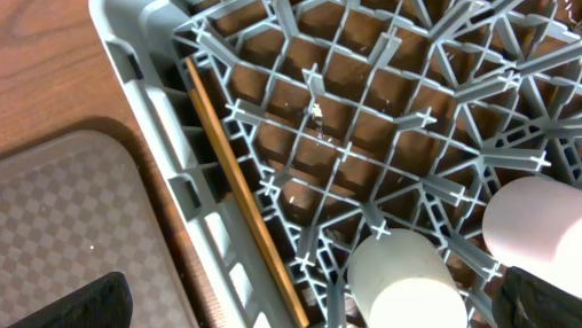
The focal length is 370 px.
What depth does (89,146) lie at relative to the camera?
344 millimetres

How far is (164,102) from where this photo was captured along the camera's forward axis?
0.265 metres

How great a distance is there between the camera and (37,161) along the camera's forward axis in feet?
1.155

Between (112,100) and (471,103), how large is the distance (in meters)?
0.315

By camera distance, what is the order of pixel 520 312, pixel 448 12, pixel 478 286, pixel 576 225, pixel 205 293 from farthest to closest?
pixel 205 293 → pixel 478 286 → pixel 448 12 → pixel 576 225 → pixel 520 312

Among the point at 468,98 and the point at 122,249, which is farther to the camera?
the point at 122,249

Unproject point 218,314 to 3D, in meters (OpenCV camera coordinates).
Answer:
(-0.066, 0.138, 0.342)

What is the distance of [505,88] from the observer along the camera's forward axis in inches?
10.73

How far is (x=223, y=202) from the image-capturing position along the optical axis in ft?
0.936

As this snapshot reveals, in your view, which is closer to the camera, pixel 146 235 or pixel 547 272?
pixel 547 272

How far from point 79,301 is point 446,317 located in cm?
20.2

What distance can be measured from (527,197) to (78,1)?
41.0cm

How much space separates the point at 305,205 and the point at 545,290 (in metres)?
0.253

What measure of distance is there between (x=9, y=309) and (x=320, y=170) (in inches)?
12.80

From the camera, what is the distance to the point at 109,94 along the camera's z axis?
1.134 ft

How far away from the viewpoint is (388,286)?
0.220 meters

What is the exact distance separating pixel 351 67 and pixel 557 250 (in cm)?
20.0

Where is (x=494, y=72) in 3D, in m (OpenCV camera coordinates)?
(0.163, -0.073, 0.290)

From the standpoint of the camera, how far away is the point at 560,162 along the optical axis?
0.929ft

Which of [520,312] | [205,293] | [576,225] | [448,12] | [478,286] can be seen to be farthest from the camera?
[205,293]

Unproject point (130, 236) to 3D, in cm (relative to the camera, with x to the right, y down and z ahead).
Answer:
(-14.7, 6.7, 34.5)

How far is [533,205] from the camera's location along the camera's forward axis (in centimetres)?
24.4

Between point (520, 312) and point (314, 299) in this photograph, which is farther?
point (314, 299)
